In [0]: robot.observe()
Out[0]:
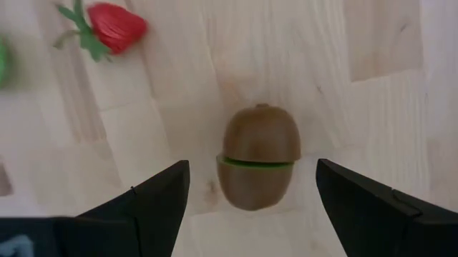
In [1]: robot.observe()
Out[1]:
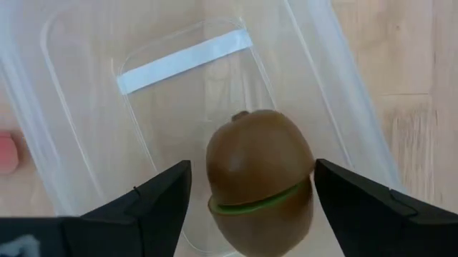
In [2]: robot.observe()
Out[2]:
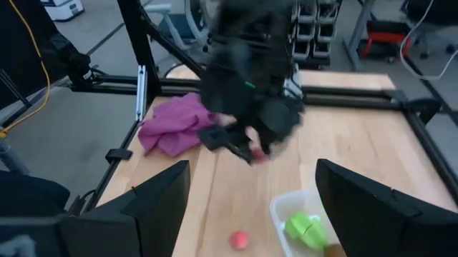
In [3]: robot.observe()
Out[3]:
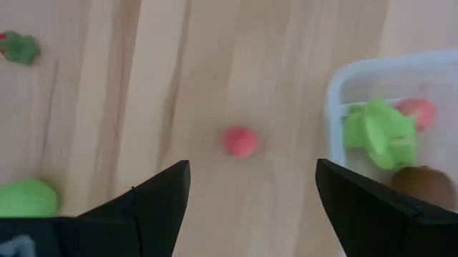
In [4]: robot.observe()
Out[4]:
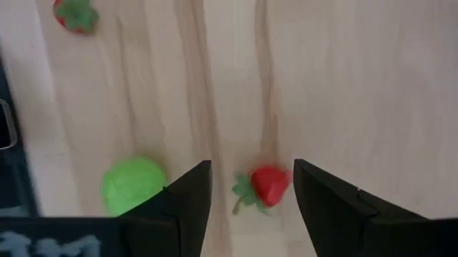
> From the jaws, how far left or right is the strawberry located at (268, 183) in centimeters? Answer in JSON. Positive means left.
{"left_cm": -1.9}
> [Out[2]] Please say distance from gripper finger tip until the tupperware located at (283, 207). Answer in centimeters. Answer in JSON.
{"estimate_cm": 38.7}
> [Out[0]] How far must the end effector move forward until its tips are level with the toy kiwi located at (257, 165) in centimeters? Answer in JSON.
{"estimate_cm": 2.6}
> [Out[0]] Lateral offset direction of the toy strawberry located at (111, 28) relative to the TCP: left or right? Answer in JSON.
{"estimate": "left"}
